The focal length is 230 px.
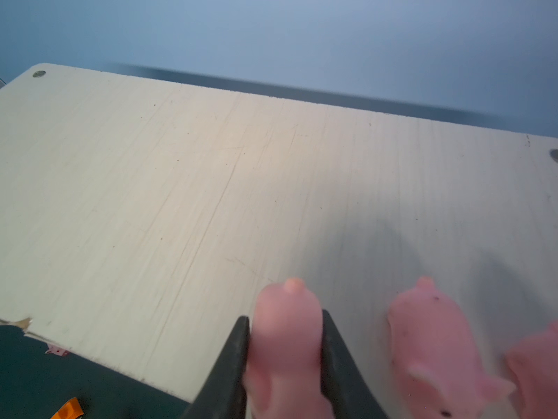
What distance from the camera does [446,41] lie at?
233 mm

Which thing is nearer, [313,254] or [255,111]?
[313,254]

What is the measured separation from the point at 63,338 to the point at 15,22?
526 mm

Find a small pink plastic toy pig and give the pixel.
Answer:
[285, 362]

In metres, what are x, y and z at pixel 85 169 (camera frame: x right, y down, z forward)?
(-0.142, -0.028, 0.169)

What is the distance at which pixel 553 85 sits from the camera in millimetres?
242

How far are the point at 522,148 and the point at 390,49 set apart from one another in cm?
15.9

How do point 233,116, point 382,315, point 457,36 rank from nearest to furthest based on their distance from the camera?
1. point 382,315
2. point 233,116
3. point 457,36

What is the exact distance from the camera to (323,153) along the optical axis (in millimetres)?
170

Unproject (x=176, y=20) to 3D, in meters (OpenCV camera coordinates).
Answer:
(-0.131, -0.226, 0.281)

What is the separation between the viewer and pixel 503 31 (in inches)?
8.49

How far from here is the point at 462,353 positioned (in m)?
0.09

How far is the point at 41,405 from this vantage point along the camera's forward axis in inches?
15.64

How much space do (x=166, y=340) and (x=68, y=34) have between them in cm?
47.5

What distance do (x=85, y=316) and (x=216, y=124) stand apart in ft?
0.47

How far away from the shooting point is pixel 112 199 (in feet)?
0.51

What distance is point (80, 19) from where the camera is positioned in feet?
1.04

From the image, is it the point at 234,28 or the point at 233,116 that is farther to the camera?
the point at 234,28
